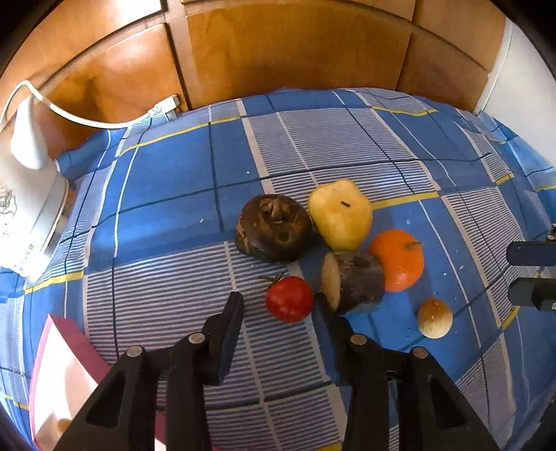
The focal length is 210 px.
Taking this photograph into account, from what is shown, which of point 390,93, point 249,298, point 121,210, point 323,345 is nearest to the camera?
point 323,345

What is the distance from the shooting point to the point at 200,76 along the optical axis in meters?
0.215

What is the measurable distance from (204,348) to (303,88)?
358mm

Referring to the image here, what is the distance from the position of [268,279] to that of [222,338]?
58mm

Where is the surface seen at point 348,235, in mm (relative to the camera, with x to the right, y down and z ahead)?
(39, -4, 112)

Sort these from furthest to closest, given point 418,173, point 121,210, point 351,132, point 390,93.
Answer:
point 390,93
point 351,132
point 418,173
point 121,210

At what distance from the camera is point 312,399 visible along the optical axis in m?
0.097

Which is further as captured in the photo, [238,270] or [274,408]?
[238,270]

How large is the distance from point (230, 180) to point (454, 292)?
20.9 cm

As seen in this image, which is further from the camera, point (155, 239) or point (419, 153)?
point (419, 153)

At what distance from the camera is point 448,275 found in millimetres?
130

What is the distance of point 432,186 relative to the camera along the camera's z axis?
171mm

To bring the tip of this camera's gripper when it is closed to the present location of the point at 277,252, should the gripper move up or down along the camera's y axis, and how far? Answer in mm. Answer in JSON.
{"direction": "up", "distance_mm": 29}

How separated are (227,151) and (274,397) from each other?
20.1 cm

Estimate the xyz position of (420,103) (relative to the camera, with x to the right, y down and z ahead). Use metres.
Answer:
(0.250, -0.241, 0.248)

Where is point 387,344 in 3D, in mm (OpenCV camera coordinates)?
(71, 65, 111)

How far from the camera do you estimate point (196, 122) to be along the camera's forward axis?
0.216 meters

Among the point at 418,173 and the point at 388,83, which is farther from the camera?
the point at 388,83

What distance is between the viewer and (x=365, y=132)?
205 mm

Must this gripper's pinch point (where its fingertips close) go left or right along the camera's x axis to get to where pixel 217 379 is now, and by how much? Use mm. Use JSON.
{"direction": "left", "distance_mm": 21}

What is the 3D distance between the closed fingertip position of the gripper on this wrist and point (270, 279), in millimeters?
12

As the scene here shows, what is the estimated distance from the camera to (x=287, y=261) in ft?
0.418

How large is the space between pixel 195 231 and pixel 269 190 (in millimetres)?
65

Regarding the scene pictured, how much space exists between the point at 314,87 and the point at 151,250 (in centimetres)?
33.0

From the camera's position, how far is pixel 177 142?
19.8 cm

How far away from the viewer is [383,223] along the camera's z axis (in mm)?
152

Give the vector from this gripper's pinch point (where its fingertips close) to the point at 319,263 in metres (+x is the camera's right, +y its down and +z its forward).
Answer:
(0.028, -0.021, 0.007)
